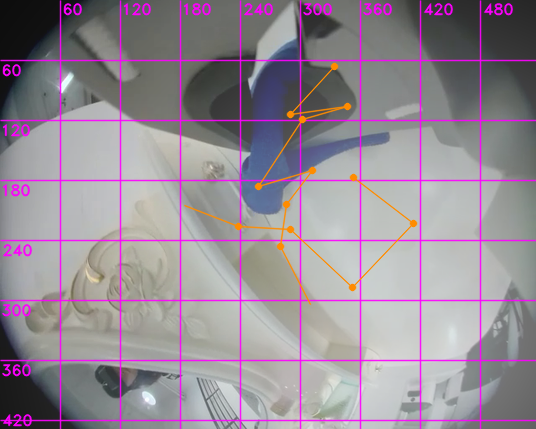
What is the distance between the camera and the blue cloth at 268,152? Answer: The blue cloth at 268,152 sits about 8.6 cm away.
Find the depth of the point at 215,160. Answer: Maybe 13.4 cm.
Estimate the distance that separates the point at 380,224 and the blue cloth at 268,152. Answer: Around 11.7 cm, point to point.
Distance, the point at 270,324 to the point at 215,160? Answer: I'd say 18.2 cm.
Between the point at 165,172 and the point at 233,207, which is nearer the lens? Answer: The point at 165,172 is nearer the lens.
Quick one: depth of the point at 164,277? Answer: 14.2 cm from the camera.
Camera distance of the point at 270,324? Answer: The camera is 9.7 cm from the point at 270,324.
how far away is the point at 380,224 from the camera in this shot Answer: The camera is 9.4 cm from the point at 380,224.
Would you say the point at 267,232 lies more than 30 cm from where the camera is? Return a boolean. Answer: False
